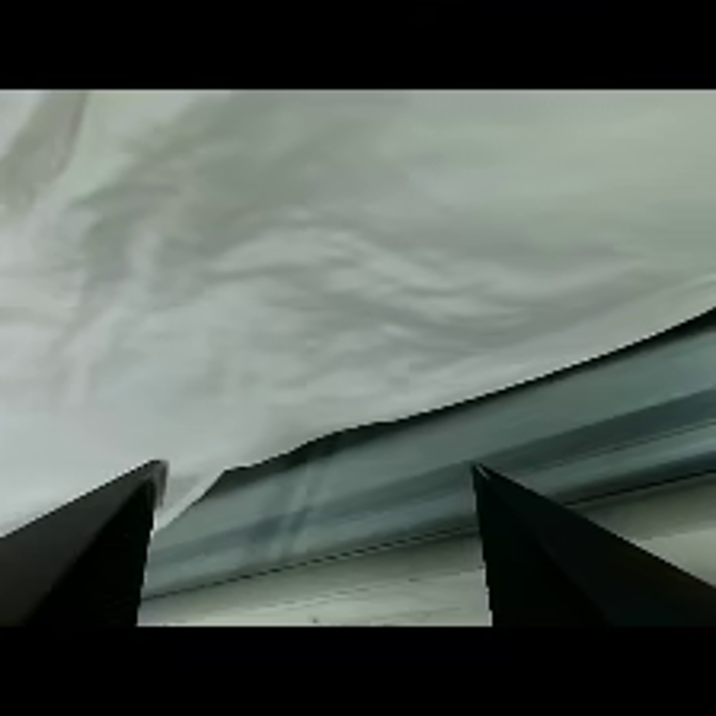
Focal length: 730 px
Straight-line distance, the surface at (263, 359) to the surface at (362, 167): 59 millimetres.
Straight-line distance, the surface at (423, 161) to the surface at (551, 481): 85 millimetres.
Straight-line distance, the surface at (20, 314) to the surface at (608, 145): 156 millimetres.
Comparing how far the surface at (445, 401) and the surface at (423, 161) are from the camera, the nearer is the surface at (423, 161).
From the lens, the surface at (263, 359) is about 188 millimetres away.
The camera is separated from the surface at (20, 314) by 207 millimetres.
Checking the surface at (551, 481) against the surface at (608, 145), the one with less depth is the surface at (608, 145).
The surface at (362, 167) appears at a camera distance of 148 millimetres.
